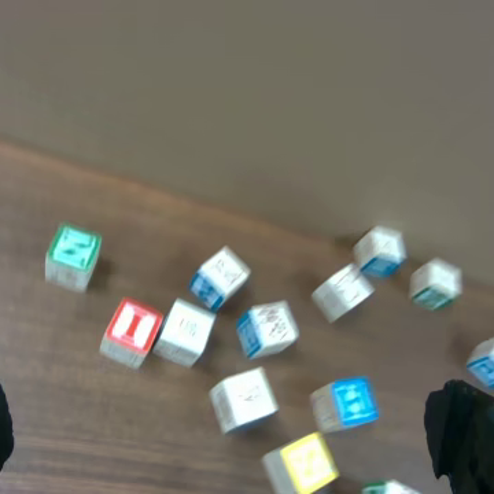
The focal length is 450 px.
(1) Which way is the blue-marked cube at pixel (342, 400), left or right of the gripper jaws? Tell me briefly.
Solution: That's right.
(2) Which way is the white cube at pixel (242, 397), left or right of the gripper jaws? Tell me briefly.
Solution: That's right.
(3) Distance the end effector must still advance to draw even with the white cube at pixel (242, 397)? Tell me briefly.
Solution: 0.147 m along the approach axis.
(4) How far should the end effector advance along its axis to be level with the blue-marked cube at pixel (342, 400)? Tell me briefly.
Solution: It's 0.164 m.
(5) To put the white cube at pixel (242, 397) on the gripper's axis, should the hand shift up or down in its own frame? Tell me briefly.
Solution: It's down in the gripper's frame.
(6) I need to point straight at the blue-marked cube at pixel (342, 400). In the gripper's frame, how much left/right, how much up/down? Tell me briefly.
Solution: Go 0.083 m right and 0.162 m down.
